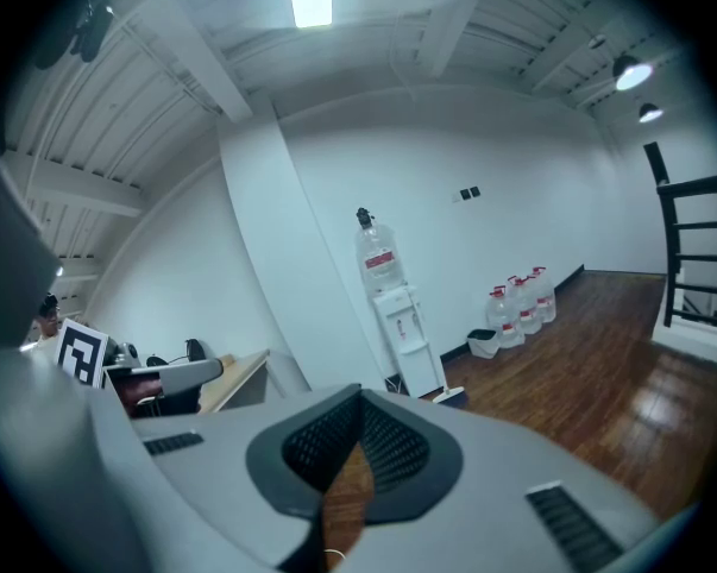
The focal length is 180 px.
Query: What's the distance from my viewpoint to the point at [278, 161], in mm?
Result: 1079mm
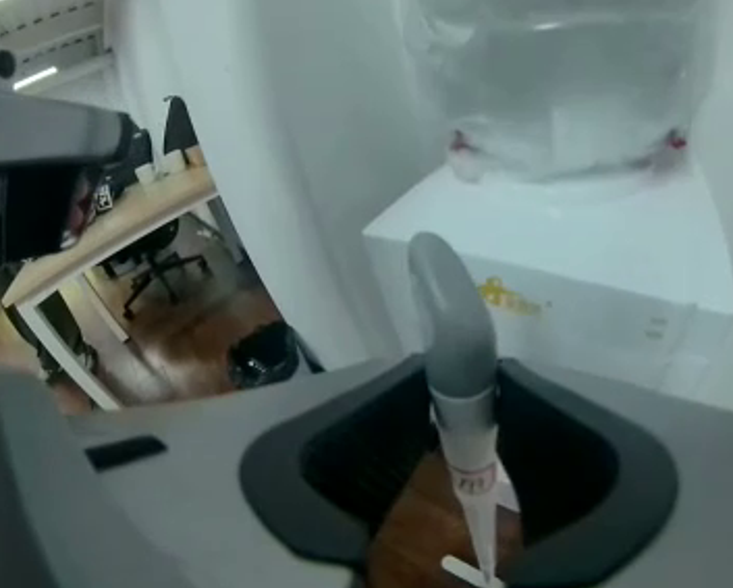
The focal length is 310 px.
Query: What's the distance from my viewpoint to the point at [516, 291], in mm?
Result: 194mm
